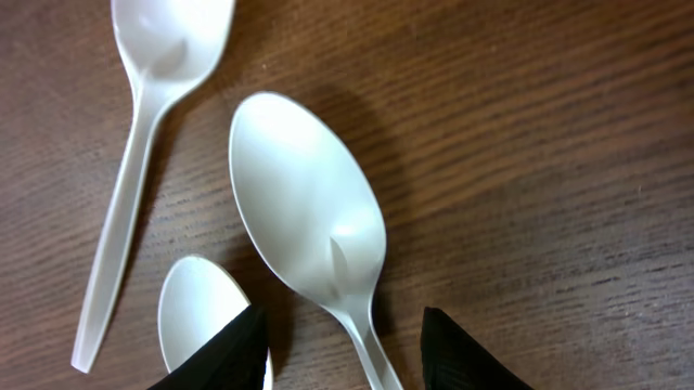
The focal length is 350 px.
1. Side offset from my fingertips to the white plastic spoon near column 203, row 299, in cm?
4.5 left
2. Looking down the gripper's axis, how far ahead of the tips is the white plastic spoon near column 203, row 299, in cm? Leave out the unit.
1.6
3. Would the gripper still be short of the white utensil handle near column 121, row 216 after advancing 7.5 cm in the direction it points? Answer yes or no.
No
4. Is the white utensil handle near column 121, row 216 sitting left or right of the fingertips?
left
